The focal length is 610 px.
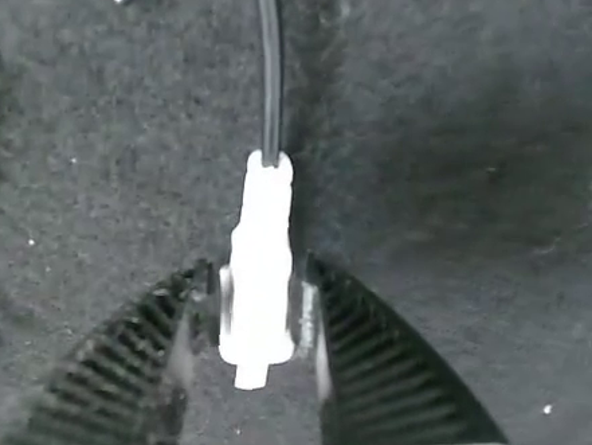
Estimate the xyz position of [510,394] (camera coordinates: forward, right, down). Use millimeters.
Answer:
(151, 51, 41)

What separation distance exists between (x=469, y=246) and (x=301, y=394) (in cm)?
6.1

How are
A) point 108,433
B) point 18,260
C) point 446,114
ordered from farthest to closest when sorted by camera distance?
point 18,260 > point 446,114 > point 108,433

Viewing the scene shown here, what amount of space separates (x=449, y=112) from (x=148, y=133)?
53 mm

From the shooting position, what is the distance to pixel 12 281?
0.133 m

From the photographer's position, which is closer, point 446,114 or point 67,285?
point 446,114

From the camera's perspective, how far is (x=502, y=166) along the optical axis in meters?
0.112

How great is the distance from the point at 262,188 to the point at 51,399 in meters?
0.049

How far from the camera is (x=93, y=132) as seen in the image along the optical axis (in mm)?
109

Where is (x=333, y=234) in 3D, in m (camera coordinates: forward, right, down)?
(0.122, 0.007, 0.002)

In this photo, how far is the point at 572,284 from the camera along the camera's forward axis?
0.129 m

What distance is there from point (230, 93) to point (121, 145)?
0.92 inches

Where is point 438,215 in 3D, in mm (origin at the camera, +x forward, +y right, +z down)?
(119, 27, -1)

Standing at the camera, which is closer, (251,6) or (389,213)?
(251,6)

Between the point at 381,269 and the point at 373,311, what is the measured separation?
0.018m

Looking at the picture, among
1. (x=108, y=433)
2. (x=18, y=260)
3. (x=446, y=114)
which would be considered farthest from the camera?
(x=18, y=260)

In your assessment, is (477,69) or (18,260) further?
(18,260)

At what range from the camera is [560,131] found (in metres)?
0.107

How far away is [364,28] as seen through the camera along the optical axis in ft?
0.318

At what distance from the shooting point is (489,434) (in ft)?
0.282

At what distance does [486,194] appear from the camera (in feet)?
0.380

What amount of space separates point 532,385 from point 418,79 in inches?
3.35

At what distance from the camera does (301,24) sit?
0.097m
